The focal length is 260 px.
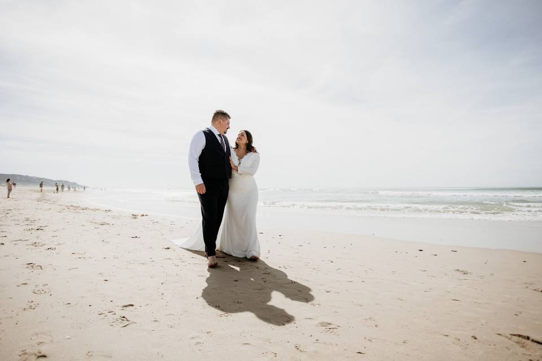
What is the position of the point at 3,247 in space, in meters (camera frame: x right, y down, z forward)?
(-4.26, 1.07, 4.10)

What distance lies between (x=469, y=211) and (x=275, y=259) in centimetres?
1373

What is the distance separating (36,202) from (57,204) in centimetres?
148

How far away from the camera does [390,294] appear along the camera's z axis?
3.06 m

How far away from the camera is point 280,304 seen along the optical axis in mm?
2727

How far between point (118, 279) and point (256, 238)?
2.26 metres

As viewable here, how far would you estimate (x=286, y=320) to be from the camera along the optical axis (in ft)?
7.77

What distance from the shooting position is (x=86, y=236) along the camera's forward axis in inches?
215

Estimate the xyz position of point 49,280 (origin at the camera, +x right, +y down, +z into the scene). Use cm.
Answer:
(-252, 113, 293)

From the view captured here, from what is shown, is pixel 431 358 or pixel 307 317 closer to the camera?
pixel 431 358

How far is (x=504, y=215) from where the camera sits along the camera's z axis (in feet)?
39.4

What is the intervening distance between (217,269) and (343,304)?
6.39ft

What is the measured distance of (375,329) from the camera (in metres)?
2.22

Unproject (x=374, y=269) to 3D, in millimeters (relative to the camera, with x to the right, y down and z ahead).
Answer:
(1668, 1441, 4145)

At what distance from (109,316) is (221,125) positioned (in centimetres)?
298

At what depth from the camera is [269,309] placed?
2588 millimetres

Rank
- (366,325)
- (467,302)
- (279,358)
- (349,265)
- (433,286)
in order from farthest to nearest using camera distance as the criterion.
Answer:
1. (349,265)
2. (433,286)
3. (467,302)
4. (366,325)
5. (279,358)

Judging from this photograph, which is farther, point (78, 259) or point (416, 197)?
point (416, 197)

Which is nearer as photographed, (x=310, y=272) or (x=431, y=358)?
(x=431, y=358)

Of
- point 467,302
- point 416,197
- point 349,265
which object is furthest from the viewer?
point 416,197

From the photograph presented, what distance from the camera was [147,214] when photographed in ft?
38.3

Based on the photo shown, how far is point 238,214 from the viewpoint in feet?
15.3

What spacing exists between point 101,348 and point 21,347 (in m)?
0.51
